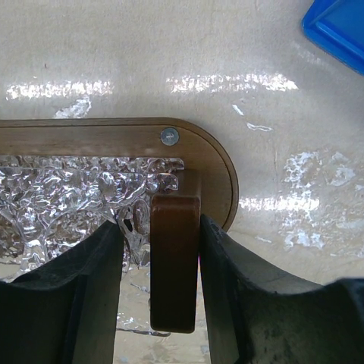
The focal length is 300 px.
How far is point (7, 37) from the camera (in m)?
0.209
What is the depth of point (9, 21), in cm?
20.6
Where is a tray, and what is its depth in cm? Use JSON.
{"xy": [211, 159], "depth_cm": 18.8}
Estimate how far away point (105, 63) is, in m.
0.207
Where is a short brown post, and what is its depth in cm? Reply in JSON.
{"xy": [174, 265], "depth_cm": 12.0}
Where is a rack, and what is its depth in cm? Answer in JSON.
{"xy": [53, 190], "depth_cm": 13.2}
